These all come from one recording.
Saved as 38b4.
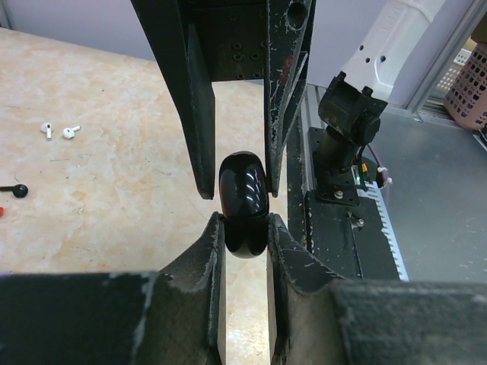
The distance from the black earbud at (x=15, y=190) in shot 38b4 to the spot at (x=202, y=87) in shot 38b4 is 33.8 centimeters.
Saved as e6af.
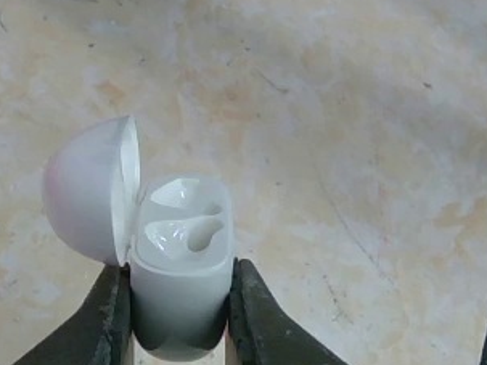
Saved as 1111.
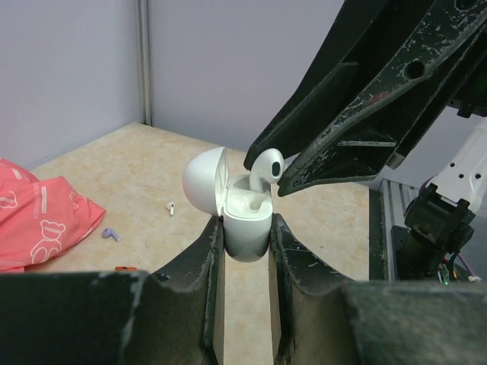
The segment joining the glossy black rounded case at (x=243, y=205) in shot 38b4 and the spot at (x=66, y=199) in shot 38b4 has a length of 33.5 centimeters.
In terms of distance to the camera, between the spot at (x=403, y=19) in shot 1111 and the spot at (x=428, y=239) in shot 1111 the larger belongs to the spot at (x=428, y=239) in shot 1111.
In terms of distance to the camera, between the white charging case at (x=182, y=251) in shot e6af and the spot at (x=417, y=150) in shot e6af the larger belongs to the spot at (x=417, y=150) in shot e6af.
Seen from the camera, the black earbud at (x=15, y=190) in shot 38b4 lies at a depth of 35.6 centimeters.
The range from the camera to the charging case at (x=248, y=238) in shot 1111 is 11.9 centimeters.
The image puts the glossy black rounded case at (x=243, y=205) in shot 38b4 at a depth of 12.3 centimeters.
